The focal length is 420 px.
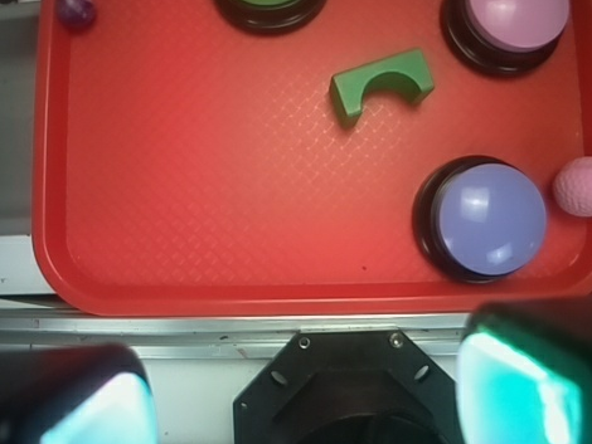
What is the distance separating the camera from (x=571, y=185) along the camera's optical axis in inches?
10.29

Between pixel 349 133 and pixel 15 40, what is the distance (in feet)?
0.859

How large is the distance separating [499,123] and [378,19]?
11.4 centimetres

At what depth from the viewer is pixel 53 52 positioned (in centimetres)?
28.6

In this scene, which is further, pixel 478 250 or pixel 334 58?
pixel 334 58

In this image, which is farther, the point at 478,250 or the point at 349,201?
the point at 349,201

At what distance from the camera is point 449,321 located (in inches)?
11.09

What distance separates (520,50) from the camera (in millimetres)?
260

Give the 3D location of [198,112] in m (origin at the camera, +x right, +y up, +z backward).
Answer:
(-0.069, 0.077, -0.294)

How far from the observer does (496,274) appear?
0.254 metres

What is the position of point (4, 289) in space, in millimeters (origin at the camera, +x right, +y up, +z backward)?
(-211, -49, -294)

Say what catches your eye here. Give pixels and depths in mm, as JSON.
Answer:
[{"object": "pink ball", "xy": [587, 185], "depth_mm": 255}, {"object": "red tray", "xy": [180, 227], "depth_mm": 291}, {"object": "pink button", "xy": [517, 6], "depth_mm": 254}, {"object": "purple button", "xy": [486, 216], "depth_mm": 246}, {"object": "purple ball", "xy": [77, 9], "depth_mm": 281}, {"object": "dark green arch block", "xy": [381, 82], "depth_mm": 272}]

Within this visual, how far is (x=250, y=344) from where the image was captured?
286 millimetres

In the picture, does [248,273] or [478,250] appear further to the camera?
[248,273]

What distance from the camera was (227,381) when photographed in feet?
0.937

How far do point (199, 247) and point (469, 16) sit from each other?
0.239 m

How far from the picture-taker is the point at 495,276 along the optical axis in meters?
0.258

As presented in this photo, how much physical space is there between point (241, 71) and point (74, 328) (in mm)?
217
